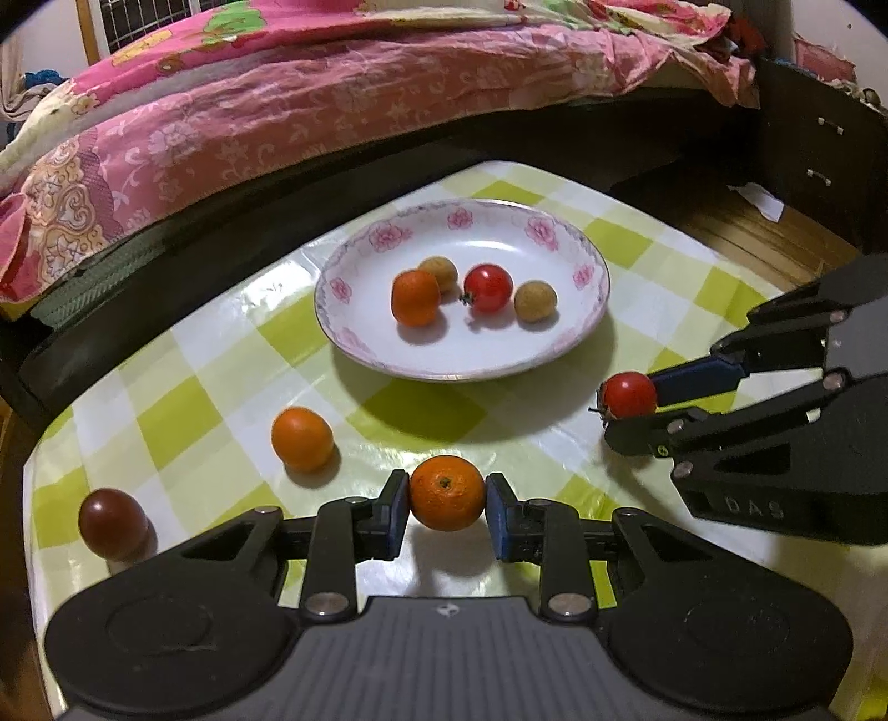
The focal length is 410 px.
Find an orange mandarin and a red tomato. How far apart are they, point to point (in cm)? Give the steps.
Orange mandarin: pixel (447, 492), depth ≈ 14.0 cm
Red tomato: pixel (488, 287), depth ≈ 24.1 cm
Difference across the image ≈ 9.8 cm
Depth difference = 24.1 − 14.0 = 10.1 cm
Distance = √(difference across the image² + depth difference²) = √(9.8² + 10.1²) = 14.1 cm
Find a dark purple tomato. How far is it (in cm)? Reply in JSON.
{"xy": [113, 523], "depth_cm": 14.8}
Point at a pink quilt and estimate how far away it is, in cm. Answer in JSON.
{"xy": [277, 111], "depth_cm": 26.5}
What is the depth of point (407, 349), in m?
0.24
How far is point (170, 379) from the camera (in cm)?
24.7
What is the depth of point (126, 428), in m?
0.22
